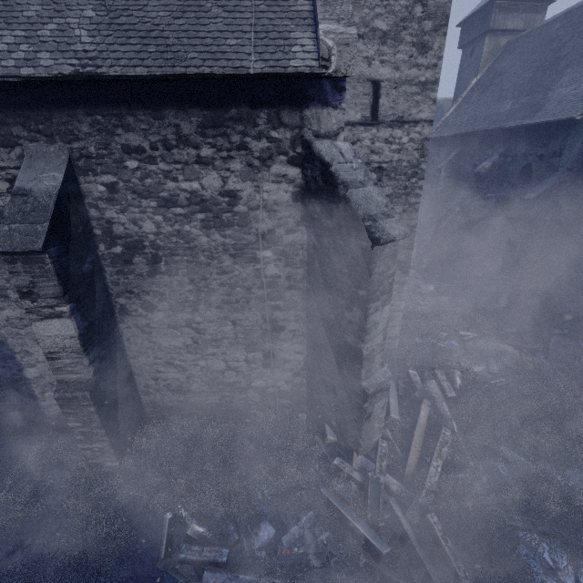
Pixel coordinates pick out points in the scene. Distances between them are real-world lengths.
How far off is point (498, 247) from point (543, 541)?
1612 cm

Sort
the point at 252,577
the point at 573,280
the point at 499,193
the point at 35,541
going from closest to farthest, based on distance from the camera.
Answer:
the point at 252,577
the point at 35,541
the point at 573,280
the point at 499,193

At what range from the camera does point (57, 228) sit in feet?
13.9

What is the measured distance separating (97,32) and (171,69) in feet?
4.10

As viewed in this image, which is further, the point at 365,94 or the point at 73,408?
the point at 365,94

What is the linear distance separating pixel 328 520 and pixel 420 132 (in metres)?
8.05

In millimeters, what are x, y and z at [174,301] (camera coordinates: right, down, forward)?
(-2263, 185, 5637)

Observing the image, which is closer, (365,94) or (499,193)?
(365,94)

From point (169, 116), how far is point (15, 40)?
6.59ft

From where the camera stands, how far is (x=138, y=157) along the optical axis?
15.1 ft

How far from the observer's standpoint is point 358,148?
683 centimetres

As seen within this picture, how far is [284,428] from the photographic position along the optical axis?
6508 millimetres

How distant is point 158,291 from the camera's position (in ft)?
18.2

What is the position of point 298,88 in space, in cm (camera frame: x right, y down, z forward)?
(10, -300, 431)

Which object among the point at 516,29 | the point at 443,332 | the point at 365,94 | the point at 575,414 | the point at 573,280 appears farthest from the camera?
the point at 516,29

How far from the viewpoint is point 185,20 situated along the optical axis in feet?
13.1

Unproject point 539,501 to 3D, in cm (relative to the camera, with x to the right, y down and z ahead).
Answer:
(426, 360, 500)

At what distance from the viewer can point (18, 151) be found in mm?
4500

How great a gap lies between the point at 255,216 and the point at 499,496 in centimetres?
675

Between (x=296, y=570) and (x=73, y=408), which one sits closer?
(x=296, y=570)

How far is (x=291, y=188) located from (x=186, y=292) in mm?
2754

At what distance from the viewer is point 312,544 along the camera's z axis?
15.5ft

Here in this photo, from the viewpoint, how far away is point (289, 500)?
5156mm
